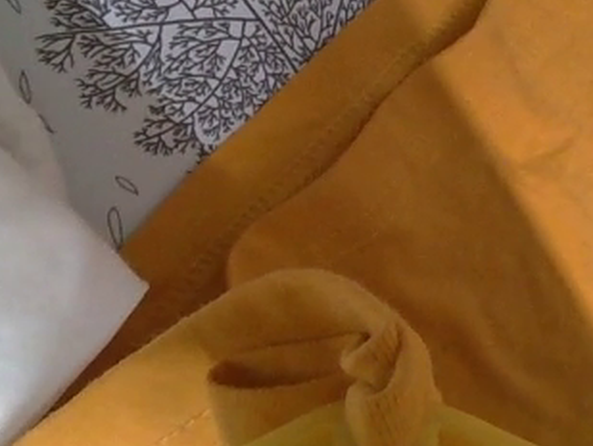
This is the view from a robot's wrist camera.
The distance between the lens and pixel (x=208, y=52) is 17.0 centimetres.
The distance between the lens and pixel (x=557, y=245) is 20.9 centimetres.
The distance between the lens and pixel (x=584, y=331) is 21.6 centimetres.
The distance between the lens and pixel (x=160, y=285) is 17.3 centimetres.
The distance between the lens and pixel (x=455, y=237) is 19.6 centimetres.
The distance between the lens and pixel (x=71, y=356) is 12.9 centimetres.
Pixel (x=323, y=191) appears at a camera distance of 18.2 centimetres.
